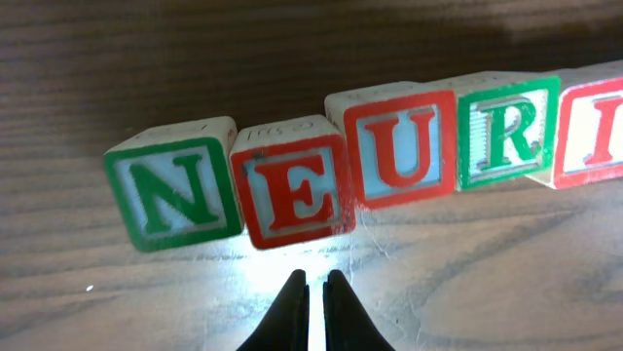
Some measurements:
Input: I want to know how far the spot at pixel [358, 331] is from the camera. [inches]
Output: Somewhere near 2.5in.
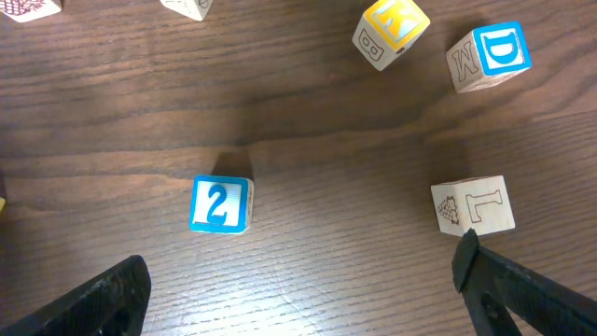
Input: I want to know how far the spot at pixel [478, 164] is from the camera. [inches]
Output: Somewhere near 8.0in.
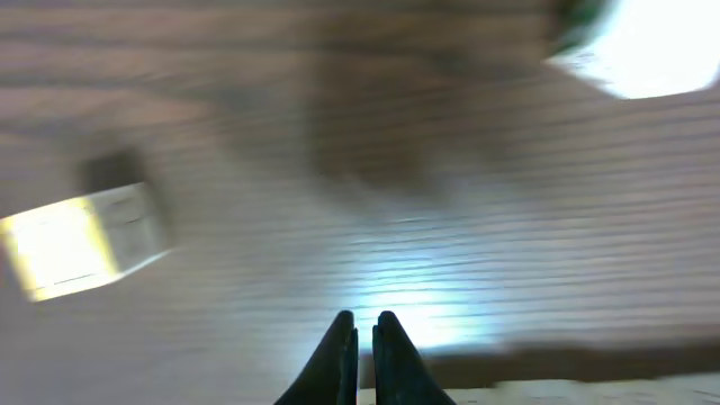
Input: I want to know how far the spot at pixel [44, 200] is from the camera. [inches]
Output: Somewhere near 5.9in.
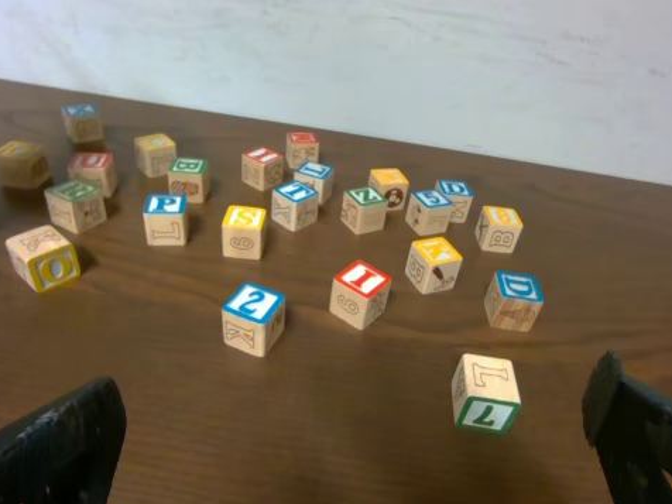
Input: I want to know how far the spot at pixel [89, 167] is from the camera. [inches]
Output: Somewhere near 15.6in.
